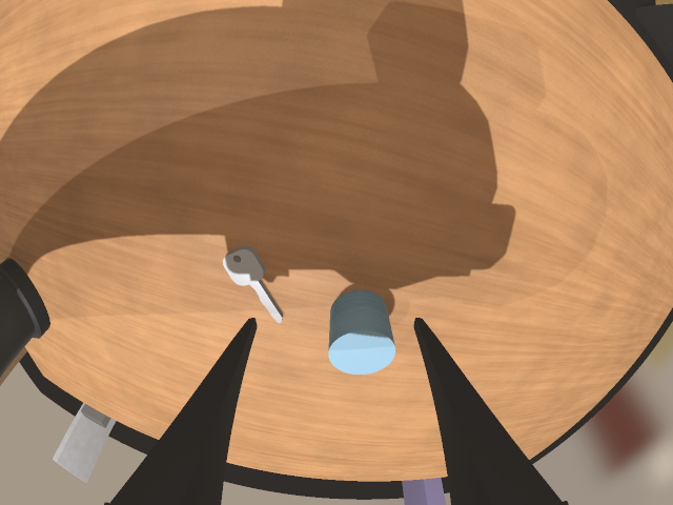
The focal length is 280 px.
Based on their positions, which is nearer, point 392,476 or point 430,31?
point 430,31

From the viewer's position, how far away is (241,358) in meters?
0.093

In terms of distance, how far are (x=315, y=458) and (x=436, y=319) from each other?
22.8 centimetres

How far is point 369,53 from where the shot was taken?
3.54 inches

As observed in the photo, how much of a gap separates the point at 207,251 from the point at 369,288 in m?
0.085

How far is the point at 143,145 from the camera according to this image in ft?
0.344

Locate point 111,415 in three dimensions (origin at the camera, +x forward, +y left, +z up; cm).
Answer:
(25.3, 31.6, -22.9)

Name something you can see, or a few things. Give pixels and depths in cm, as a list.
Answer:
- key (250, 276): 13.3 cm
- cylinder (360, 334): 11.5 cm

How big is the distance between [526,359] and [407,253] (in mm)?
149

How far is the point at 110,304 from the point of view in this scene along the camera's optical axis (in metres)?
0.152

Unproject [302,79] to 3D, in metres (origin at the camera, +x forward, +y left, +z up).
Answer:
(0.095, 0.014, 0.069)

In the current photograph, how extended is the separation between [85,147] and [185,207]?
0.255ft

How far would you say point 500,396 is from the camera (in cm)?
19.6

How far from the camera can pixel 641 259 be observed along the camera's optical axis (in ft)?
0.430

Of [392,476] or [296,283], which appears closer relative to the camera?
[296,283]

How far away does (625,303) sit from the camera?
152mm

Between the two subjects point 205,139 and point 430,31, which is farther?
point 205,139

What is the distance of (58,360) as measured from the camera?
0.672 feet
